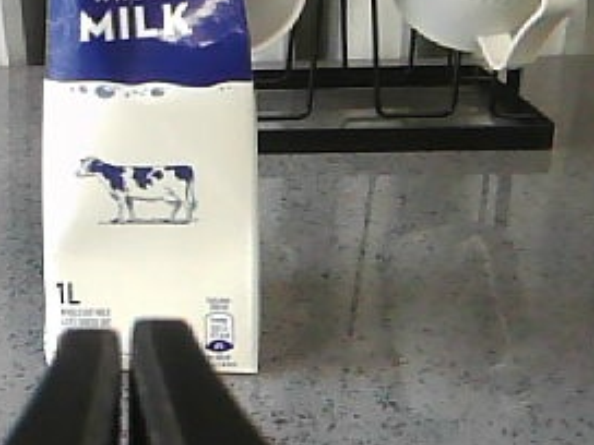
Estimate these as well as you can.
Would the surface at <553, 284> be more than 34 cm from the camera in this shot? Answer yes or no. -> yes
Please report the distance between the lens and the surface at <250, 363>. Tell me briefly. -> 37 cm.
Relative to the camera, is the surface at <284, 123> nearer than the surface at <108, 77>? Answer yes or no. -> no
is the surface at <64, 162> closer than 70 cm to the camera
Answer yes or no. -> yes
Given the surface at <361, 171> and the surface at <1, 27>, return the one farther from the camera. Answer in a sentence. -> The surface at <1, 27> sits farther back.
